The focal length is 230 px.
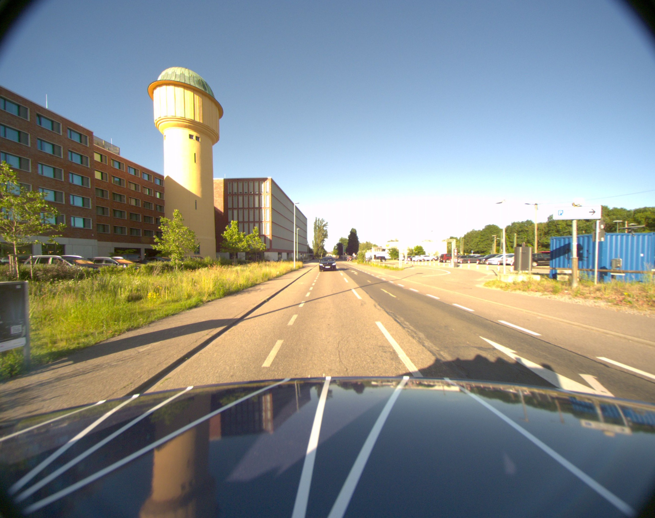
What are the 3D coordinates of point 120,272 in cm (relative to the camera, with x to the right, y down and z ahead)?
(-1393, 69, 1542)

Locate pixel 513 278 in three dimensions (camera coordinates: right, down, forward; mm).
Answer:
(9458, 873, 11757)

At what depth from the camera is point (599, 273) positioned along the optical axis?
33.5 feet

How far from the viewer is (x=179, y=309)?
693 cm

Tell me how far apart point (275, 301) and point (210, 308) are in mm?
2395

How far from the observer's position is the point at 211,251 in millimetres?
46244

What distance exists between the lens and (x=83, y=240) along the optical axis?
108 feet

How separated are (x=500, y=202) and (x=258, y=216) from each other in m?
52.3

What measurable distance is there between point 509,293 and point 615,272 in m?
3.56

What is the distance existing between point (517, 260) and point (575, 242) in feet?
7.90

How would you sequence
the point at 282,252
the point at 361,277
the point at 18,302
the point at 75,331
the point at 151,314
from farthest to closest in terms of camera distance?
the point at 282,252
the point at 361,277
the point at 151,314
the point at 75,331
the point at 18,302

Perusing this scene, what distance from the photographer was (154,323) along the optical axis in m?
5.67

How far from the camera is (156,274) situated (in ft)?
52.9

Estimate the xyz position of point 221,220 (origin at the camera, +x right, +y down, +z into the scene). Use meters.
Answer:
(-26.63, -10.26, 57.42)

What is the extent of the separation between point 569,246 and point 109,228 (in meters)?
59.0

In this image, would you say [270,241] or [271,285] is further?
[270,241]

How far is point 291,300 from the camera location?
374 inches

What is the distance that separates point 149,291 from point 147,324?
399cm

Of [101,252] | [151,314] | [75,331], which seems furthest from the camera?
[101,252]

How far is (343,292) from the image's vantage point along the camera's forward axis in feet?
34.0

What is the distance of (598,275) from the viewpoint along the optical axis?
10183 millimetres

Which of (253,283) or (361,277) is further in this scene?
(361,277)

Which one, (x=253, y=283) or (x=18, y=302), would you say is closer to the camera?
(x=18, y=302)
